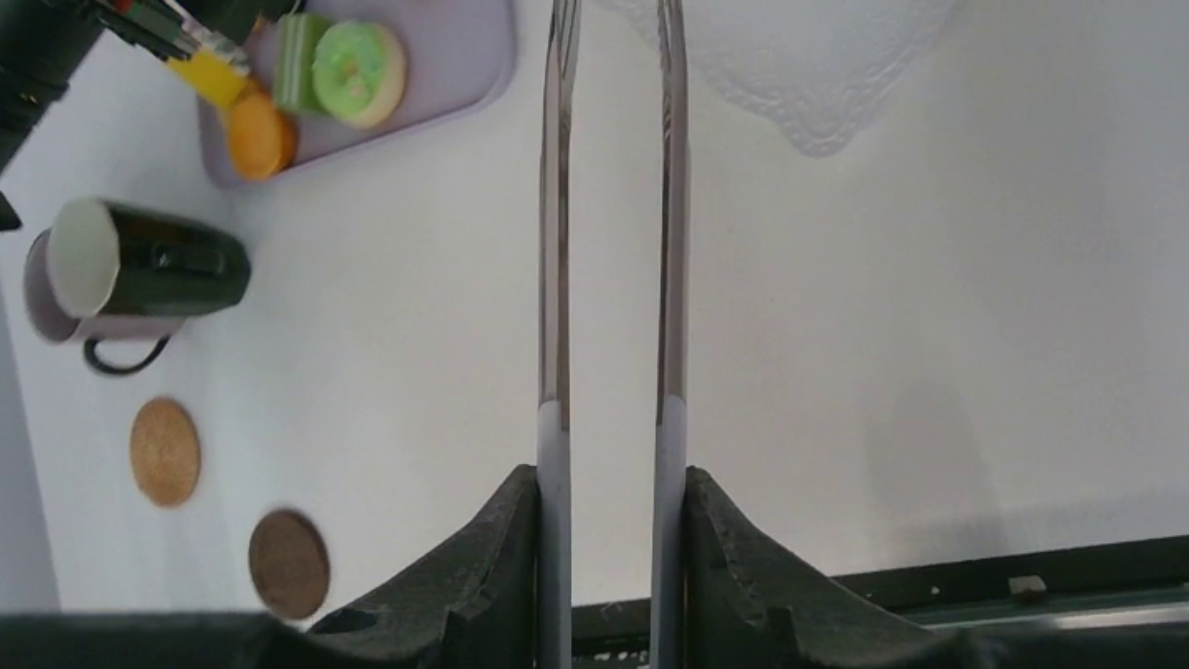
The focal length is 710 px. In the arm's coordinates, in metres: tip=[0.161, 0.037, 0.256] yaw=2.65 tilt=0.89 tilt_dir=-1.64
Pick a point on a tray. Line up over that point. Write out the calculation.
Tray: pixel (453, 32)
Going straight down, the gripper lands at: (833, 385)
Gap right in the picture: about -0.251 m
Gap up in the picture: about 0.224 m
Picture right, in the arm's axes = (cos(yaw), sin(yaw)) = (cos(2.65), sin(2.65)) = (-0.882, 0.472)
Picture up, in the arm's axes = (-sin(yaw), cos(yaw)) = (-0.472, -0.882)
Move = gap right * picture right + gap up * picture up = -0.251 * (-0.882, 0.472) + 0.224 * (-0.472, -0.882) = (0.116, -0.316) m
Goal = tip + move = (0.161, 0.037) + (0.116, -0.316) = (0.277, -0.279) m
Distance to move = sqrt(0.116^2 + (-0.316)^2) = 0.337 m
Lined up to begin with (within 0.02 m)? 0.337 >= 0.02, so no
